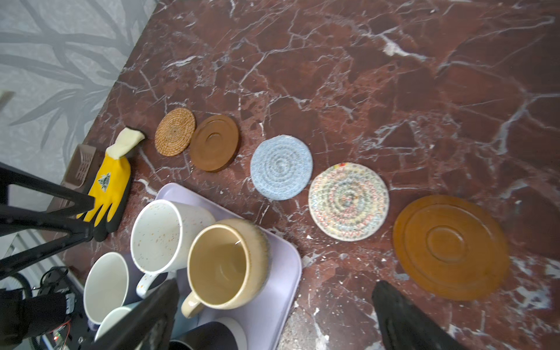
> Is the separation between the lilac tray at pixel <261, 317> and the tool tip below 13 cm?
No.
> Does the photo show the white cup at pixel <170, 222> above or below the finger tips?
Above.
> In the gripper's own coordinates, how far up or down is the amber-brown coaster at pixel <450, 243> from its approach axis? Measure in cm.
Down by 8.3 cm.
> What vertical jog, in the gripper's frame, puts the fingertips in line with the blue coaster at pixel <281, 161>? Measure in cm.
Down by 4.0 cm.
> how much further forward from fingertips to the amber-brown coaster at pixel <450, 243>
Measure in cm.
11.0 cm.
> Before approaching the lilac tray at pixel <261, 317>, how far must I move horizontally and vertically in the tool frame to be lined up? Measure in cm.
Left by 1.4 cm, down by 21.0 cm.
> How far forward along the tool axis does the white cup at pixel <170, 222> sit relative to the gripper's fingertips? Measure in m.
0.199 m.
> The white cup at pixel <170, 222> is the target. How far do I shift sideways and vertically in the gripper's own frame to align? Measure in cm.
Left by 16.6 cm, down by 12.4 cm.
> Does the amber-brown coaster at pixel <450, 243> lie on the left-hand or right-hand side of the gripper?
Right.
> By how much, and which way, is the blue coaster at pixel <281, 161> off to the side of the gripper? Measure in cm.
Right by 1.8 cm.
